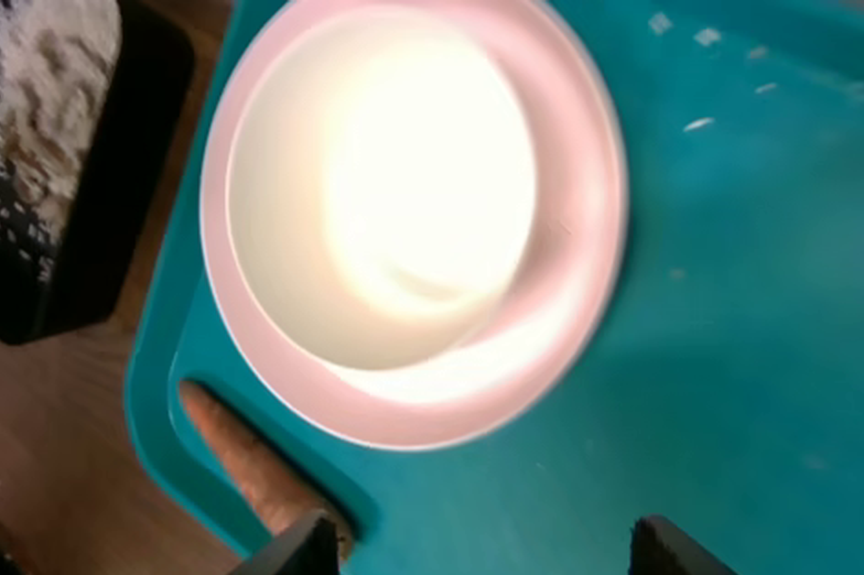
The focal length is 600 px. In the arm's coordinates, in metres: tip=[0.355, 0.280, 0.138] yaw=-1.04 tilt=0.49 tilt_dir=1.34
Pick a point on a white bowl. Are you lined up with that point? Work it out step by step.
White bowl: pixel (383, 167)
Where the gripper would land: (613, 388)
Error right in the picture ≈ -0.093 m
Error up in the picture ≈ 0.084 m
Picture right, in the arm's axes = (cos(yaw), sin(yaw)) = (cos(-1.04), sin(-1.04)) = (0.506, -0.862)
Picture up, in the arm's axes = (-sin(yaw), cos(yaw)) = (0.862, 0.506)
Move = error right × picture right + error up × picture up = -0.093 × (0.506, -0.862) + 0.084 × (0.862, 0.506) = (0.025, 0.123) m
Goal = tip + move = (0.355, 0.280) + (0.025, 0.123) = (0.380, 0.403) m
Length of the move = √(0.025² + 0.123²) = 0.126 m
Lined up (within 0.02 m)? 0.126 ≥ 0.02, so no
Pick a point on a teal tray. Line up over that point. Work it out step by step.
Teal tray: pixel (810, 401)
Where the gripper would land: (613, 388)
Error right in the picture ≈ 0.064 m
Error up in the picture ≈ 0.001 m
Picture right, in the arm's axes = (cos(yaw), sin(yaw)) = (cos(-1.04), sin(-1.04)) = (0.506, -0.862)
Picture up, in the arm's axes = (-sin(yaw), cos(yaw)) = (0.862, 0.506)
Move = error right × picture right + error up × picture up = 0.064 × (0.506, -0.862) + 0.001 × (0.862, 0.506) = (0.033, -0.055) m
Goal = tip + move = (0.355, 0.280) + (0.033, -0.055) = (0.388, 0.225) m
Length of the move = √(0.033² + (-0.055)²) = 0.064 m
Lined up before the move (within 0.02 m)? 0.064 ≥ 0.02, so no
